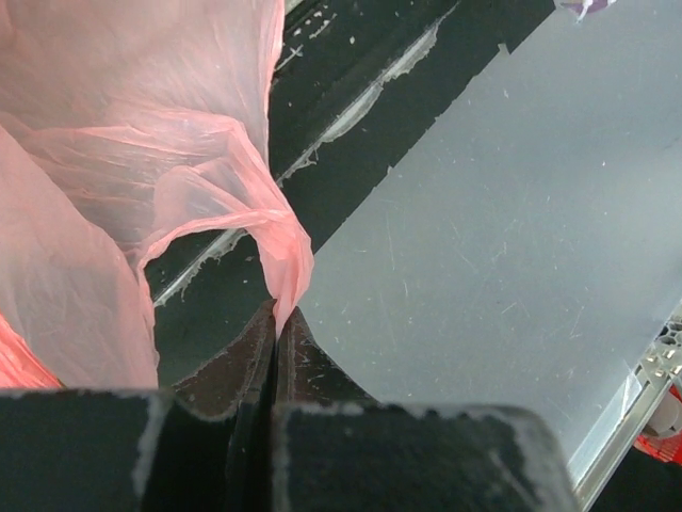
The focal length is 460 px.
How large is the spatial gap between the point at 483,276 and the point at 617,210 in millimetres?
185

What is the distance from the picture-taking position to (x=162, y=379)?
11.17 inches

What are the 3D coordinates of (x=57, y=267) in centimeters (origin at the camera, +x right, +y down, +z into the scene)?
(-13.7, 0.5, 21.0)

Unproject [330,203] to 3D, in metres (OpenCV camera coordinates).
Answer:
(-0.008, -0.037, 0.322)

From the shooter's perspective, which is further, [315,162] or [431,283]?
[431,283]

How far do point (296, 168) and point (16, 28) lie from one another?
0.170 m

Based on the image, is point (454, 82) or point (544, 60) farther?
point (544, 60)

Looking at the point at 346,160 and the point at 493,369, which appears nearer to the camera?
the point at 346,160

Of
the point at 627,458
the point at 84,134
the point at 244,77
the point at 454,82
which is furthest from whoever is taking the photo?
the point at 627,458

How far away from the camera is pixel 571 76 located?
0.423 meters

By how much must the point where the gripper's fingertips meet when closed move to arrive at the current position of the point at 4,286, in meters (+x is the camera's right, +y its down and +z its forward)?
(-0.130, -0.005, 0.042)

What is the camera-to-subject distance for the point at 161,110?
0.250m

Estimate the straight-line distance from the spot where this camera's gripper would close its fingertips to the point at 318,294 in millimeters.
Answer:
180

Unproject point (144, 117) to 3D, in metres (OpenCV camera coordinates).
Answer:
(-0.110, -0.077, 0.248)

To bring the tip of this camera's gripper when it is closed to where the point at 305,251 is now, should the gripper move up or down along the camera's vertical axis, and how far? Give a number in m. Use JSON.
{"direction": "up", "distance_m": 0.020}

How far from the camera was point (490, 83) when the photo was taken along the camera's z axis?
1.244 ft

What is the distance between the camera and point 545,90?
40.9 cm

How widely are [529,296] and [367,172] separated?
0.208 meters

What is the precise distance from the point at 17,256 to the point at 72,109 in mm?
88

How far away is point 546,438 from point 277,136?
0.286m

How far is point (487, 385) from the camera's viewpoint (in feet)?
1.395

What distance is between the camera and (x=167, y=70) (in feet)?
0.818

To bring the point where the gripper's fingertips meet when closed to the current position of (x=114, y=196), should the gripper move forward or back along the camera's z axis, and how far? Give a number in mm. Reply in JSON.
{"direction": "forward", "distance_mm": 97}

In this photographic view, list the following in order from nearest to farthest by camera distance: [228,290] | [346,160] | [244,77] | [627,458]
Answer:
[244,77], [228,290], [346,160], [627,458]

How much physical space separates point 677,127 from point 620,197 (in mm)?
111

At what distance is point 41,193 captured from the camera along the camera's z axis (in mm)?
213

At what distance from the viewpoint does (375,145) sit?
0.334 meters
